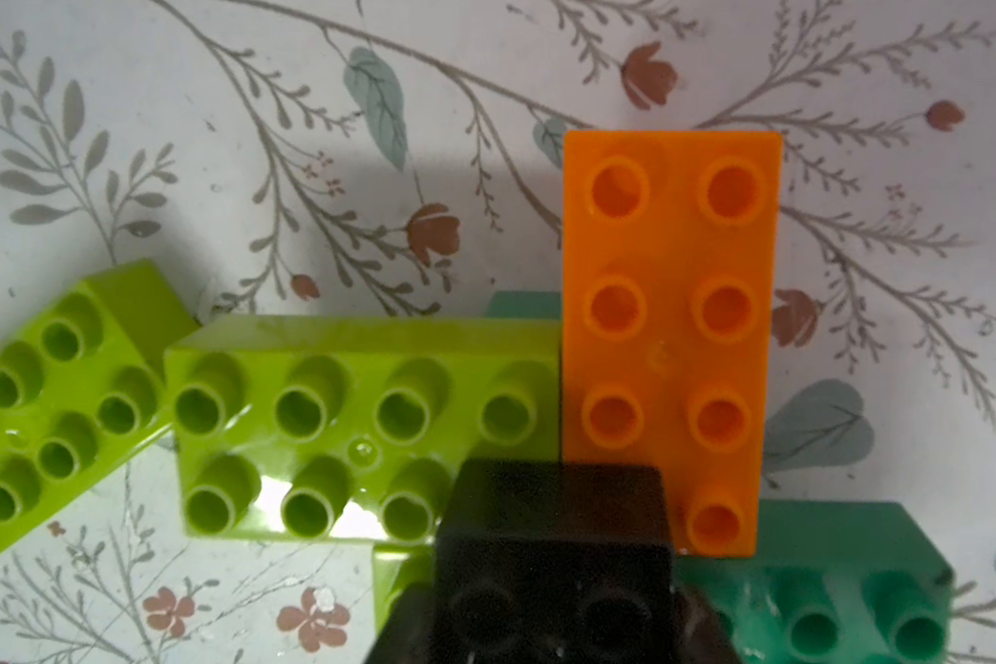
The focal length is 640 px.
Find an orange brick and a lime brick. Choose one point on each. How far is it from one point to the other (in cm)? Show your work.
Orange brick: pixel (672, 315), depth ≈ 9.7 cm
Lime brick: pixel (359, 425), depth ≈ 10.4 cm
Gap across the image ≈ 5.2 cm
Depth gap = 10.4 − 9.7 = 0.7 cm
Total distance = √(gap across the image² + depth gap²) = √(5.2² + 0.7²) = 5.2 cm
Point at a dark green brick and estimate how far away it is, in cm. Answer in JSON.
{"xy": [835, 614], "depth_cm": 10.5}
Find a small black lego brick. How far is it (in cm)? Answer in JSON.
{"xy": [558, 525], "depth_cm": 8.4}
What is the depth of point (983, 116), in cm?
12.7
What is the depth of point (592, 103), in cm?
13.0
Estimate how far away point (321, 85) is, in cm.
13.2
